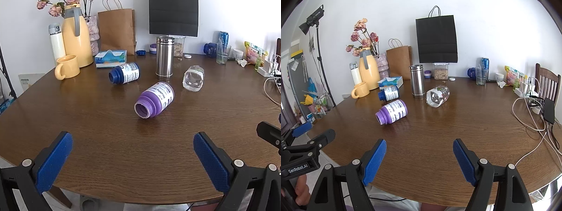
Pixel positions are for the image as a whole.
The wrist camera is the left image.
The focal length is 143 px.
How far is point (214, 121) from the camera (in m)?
0.310
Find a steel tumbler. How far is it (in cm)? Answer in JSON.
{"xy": [164, 58], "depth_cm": 46.9}
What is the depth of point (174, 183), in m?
0.192
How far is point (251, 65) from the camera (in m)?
0.665
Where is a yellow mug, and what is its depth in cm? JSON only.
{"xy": [67, 66], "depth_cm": 52.8}
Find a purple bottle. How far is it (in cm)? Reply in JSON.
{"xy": [155, 99], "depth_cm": 31.1}
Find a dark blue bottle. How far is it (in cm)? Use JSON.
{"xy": [125, 73], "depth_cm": 45.3}
